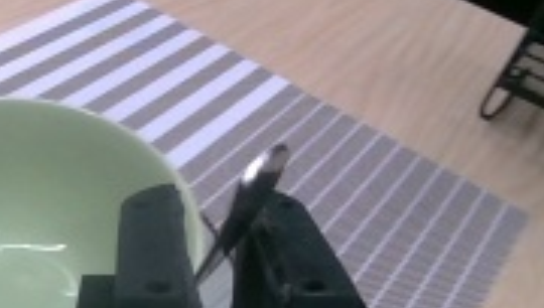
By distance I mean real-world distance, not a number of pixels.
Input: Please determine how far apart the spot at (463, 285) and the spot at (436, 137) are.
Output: ~11.3 cm
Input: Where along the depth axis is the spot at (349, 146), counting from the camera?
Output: Around 38.2 cm.
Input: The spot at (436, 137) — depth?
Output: Roughly 41.3 cm.
